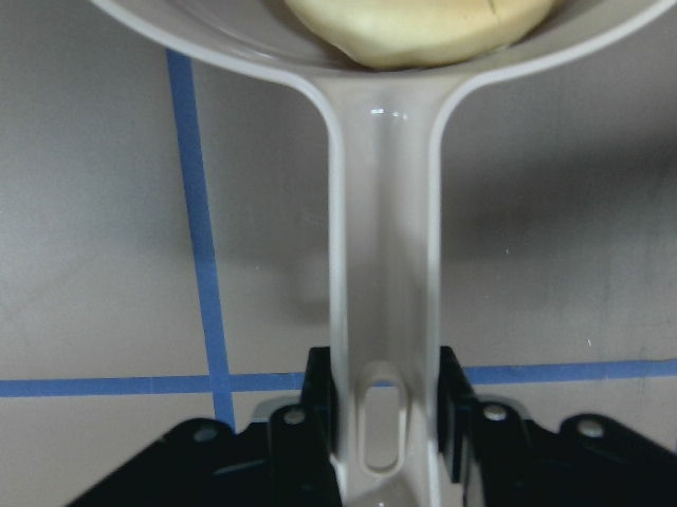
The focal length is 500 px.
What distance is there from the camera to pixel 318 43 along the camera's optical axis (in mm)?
167

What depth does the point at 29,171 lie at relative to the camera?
0.217 metres

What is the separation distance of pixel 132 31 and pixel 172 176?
0.199 feet

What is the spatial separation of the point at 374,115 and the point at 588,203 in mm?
128

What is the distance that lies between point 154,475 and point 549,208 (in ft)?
0.630

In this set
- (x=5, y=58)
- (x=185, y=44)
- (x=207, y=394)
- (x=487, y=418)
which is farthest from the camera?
(x=207, y=394)

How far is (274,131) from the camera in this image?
0.698 feet

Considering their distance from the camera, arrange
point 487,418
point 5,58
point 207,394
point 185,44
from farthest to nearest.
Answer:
point 207,394
point 5,58
point 185,44
point 487,418

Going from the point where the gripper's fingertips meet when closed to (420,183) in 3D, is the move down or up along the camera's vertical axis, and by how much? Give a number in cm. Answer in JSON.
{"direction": "up", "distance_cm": 5.8}

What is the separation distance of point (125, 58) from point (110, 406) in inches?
6.55

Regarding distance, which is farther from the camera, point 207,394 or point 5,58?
point 207,394

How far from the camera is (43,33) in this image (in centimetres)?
20.2

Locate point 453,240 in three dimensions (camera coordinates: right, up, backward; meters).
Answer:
(0.048, 0.005, -0.226)

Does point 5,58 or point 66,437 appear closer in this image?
point 5,58

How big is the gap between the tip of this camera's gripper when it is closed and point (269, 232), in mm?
93

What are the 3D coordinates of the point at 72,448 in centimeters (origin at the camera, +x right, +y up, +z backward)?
(-14.2, -10.2, -25.5)

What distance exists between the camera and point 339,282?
0.136m

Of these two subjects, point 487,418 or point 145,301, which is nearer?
point 487,418

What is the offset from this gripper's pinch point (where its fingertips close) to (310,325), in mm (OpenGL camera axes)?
(-29, 3, -78)

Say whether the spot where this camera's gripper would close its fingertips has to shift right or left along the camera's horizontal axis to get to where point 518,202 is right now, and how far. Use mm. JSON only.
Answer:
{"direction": "right", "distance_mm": 65}

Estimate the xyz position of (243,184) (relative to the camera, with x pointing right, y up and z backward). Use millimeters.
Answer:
(-46, 30, -219)

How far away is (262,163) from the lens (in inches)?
8.52

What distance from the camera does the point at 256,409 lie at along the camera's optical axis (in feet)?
0.819

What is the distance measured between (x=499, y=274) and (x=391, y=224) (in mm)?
103

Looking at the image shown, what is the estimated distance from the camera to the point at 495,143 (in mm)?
214

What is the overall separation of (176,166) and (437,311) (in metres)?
0.139

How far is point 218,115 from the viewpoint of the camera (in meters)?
0.211
